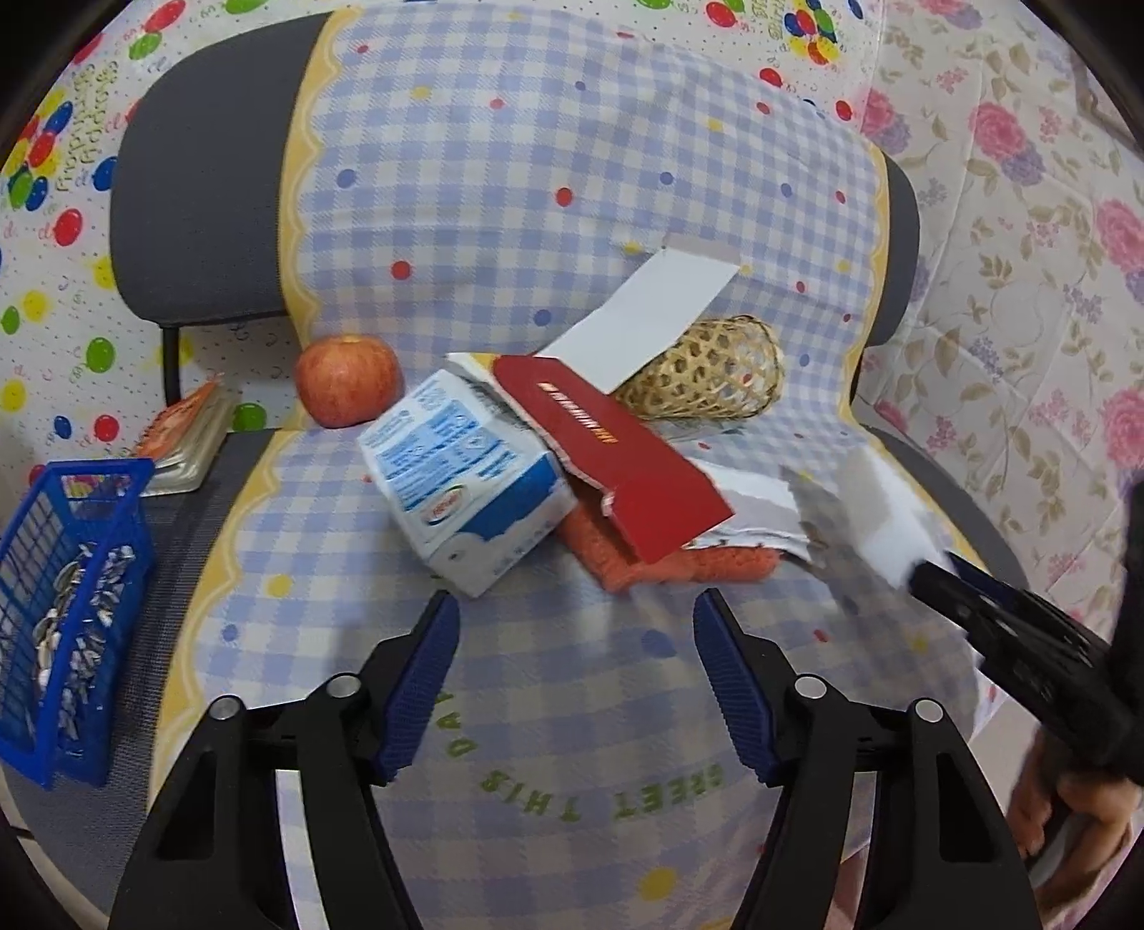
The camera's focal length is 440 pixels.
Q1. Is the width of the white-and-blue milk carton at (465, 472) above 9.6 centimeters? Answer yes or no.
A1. No

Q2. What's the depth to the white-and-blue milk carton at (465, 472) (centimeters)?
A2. 18.1 centimeters

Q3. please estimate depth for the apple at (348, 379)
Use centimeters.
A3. 26.5 centimeters

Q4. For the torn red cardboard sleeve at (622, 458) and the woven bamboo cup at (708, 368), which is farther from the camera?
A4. The woven bamboo cup

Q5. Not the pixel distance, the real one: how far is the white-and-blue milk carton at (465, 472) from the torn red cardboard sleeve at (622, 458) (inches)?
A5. 2.7 inches

